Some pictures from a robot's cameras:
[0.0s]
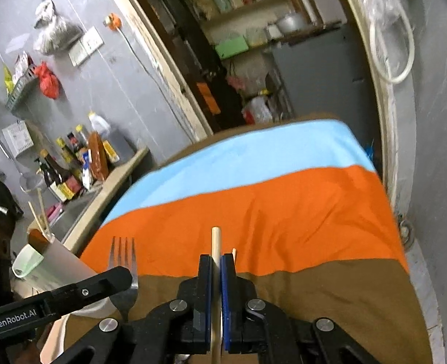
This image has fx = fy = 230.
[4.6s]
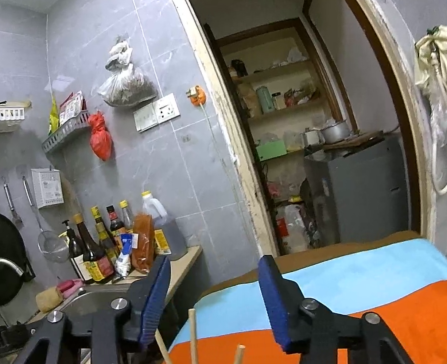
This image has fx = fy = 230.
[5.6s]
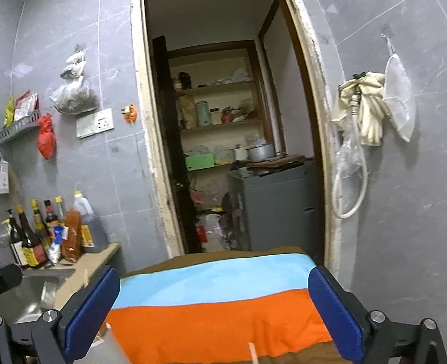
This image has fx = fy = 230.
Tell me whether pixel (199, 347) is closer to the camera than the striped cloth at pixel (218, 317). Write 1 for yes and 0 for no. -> 1
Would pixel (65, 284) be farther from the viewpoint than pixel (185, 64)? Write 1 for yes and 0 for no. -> 0
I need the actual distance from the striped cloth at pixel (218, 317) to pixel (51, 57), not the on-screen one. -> It comes to 122.8 cm.
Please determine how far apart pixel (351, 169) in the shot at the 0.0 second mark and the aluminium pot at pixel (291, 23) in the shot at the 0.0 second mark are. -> About 121.8 cm, straight-line.
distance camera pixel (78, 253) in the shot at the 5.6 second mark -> Depth: 70.2 cm.
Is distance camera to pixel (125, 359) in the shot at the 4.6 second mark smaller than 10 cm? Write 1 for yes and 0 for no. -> 1
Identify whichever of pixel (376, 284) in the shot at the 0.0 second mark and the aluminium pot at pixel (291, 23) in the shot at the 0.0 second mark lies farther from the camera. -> I think the aluminium pot at pixel (291, 23) in the shot at the 0.0 second mark.
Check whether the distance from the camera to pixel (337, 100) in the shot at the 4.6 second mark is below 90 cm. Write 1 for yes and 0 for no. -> 0
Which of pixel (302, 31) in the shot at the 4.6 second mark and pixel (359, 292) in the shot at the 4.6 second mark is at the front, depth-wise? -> Pixel (359, 292) in the shot at the 4.6 second mark is nearer the lens.
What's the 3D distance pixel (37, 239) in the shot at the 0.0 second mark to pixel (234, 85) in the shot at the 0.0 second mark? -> Around 176.4 cm.
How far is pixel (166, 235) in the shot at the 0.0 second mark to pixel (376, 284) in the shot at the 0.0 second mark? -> Around 28.2 cm.
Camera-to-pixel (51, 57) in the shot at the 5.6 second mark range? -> It's about 70.6 cm away.
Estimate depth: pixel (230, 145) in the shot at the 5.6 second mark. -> Maybe 220.2 cm.
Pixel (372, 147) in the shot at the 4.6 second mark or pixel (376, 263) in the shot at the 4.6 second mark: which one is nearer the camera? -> Pixel (376, 263) in the shot at the 4.6 second mark is nearer.
